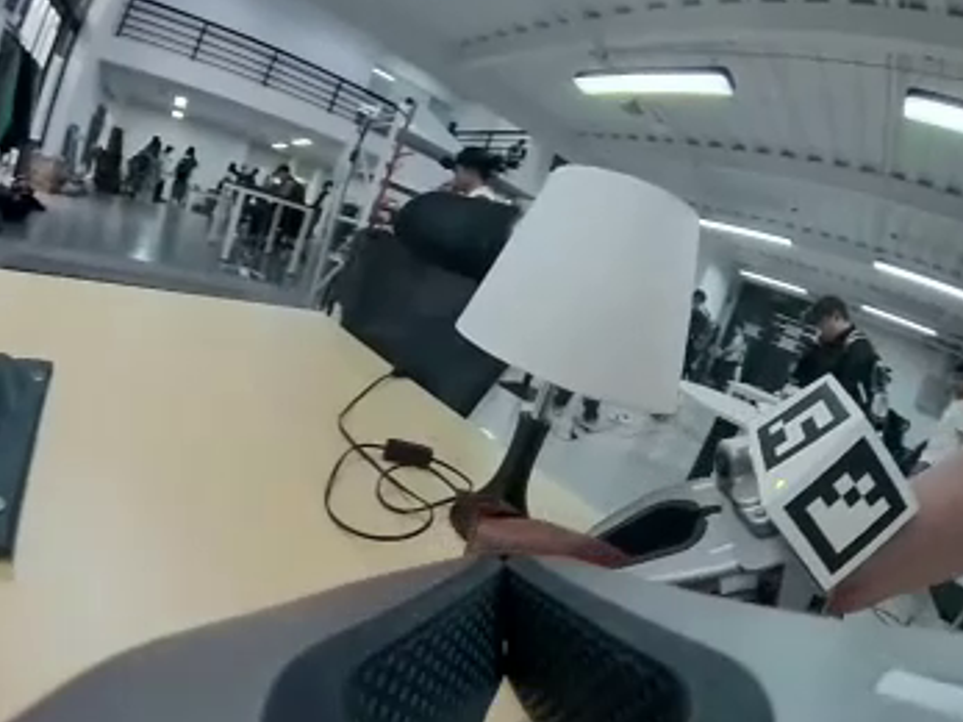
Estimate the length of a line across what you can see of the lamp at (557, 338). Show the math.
Physical span ≈ 19.0 cm
Endpoints: (458, 324), (681, 357)
Span in pixels = √((681 − 458)² + (357 − 324)²) = 225 px
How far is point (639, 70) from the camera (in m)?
2.39
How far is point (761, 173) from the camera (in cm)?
343.5
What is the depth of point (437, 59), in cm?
351.8
